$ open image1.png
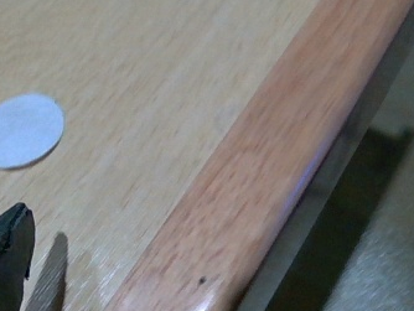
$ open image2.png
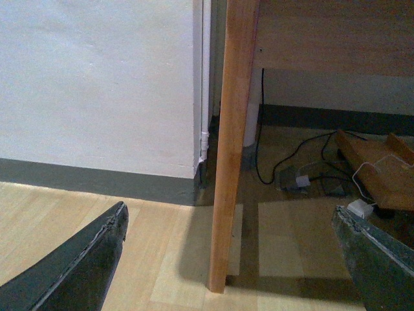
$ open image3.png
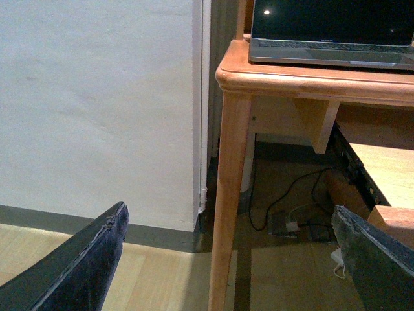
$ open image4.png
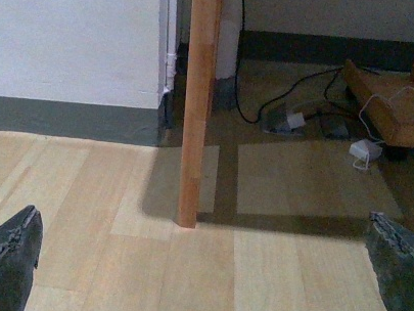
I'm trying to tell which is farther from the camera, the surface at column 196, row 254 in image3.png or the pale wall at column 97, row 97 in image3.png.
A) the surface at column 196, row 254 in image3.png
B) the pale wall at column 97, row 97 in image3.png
A
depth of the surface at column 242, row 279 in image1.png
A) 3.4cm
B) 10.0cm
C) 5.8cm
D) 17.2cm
B
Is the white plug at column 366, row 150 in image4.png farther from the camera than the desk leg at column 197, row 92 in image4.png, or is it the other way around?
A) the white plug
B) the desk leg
A
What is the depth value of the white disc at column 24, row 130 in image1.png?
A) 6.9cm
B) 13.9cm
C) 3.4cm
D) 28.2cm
B
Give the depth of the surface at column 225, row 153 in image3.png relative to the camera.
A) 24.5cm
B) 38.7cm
B
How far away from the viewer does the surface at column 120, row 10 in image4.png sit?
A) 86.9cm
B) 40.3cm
A
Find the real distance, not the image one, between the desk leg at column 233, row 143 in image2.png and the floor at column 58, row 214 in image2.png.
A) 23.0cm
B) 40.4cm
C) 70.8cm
C
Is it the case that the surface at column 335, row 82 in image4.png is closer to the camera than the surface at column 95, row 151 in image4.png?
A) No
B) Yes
A
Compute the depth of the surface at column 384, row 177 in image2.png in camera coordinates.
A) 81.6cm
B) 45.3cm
A
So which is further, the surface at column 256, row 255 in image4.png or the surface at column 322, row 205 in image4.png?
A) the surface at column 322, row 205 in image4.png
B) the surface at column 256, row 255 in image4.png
A
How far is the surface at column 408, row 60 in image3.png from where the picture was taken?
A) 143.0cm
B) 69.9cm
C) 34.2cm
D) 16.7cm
C
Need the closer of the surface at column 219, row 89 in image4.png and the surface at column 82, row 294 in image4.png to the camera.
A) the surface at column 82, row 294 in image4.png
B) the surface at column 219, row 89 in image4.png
A
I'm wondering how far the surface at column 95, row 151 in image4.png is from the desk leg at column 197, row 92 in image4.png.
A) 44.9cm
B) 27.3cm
A
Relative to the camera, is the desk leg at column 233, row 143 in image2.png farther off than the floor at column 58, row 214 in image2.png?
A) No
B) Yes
A
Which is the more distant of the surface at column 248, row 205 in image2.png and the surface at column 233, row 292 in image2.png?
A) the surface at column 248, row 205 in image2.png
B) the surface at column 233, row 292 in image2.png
A
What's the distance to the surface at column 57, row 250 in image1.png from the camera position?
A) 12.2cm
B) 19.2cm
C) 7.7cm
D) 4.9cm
A
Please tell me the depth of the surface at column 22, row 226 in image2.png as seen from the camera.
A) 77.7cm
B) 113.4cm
A
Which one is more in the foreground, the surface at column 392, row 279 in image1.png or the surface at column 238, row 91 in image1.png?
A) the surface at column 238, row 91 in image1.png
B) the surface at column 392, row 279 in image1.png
A
